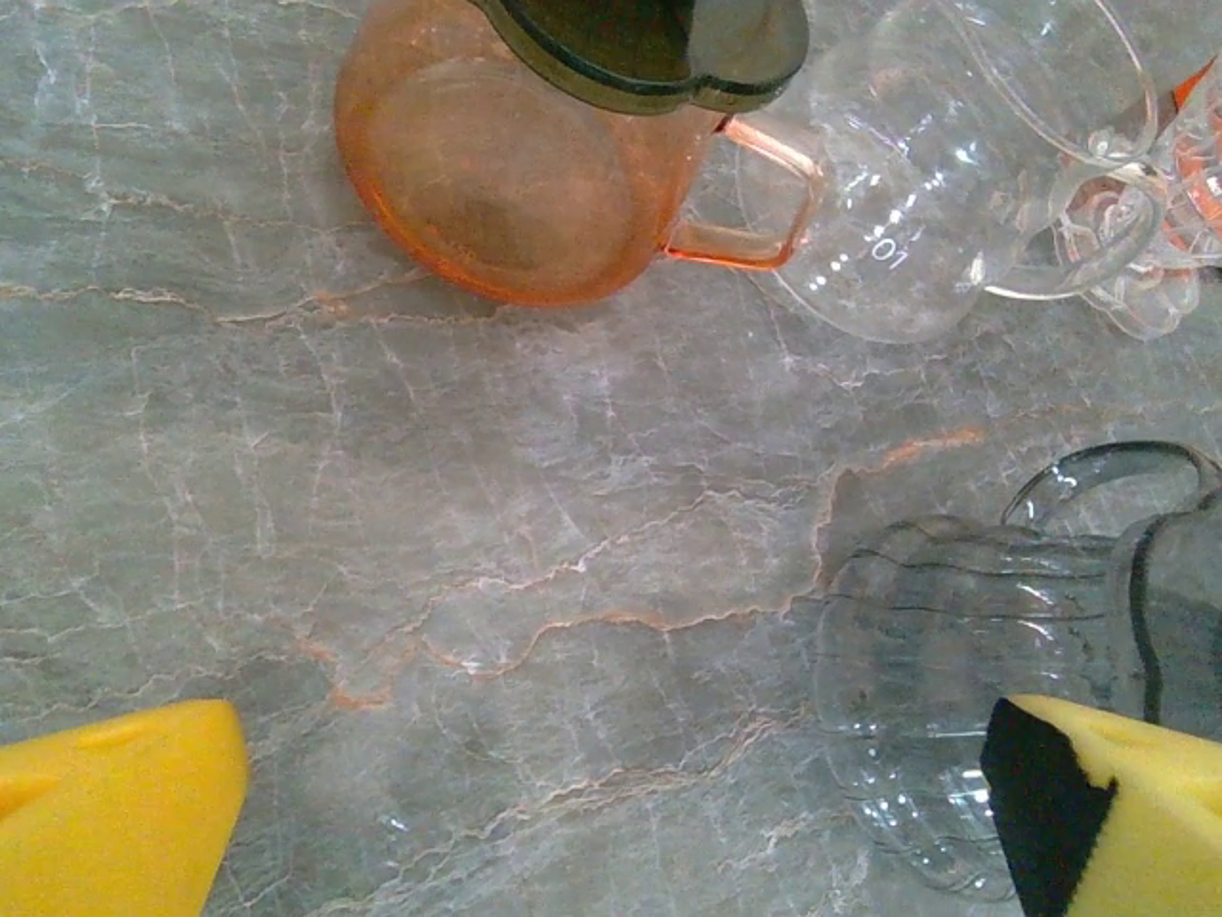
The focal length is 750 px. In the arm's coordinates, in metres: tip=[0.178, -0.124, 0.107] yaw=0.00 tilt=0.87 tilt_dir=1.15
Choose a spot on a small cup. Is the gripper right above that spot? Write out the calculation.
Small cup: pixel (917, 172)
Spot straight below the gripper: (435, 726)
Gap right in the picture ≈ 0.131 m
Gap up in the picture ≈ 0.164 m
Picture right, in the arm's axes = (cos(yaw), sin(yaw)) = (cos(0.00), sin(0.00)) = (1.000, 0.000)
Picture up, in the arm's axes = (-sin(yaw), cos(yaw)) = (0.000, 1.000)
Move = gap right × picture right + gap up × picture up = 0.131 × (1.000, 0.000) + 0.164 × (0.000, 1.000) = (0.131, 0.164) m
New position = tip + move = (0.178, -0.124) + (0.131, 0.164) = (0.309, 0.040) m
Distance to move = √(0.131² + 0.164²) = 0.210 m
Lined up (within 0.02 m)? 0.210 ≥ 0.02, so no
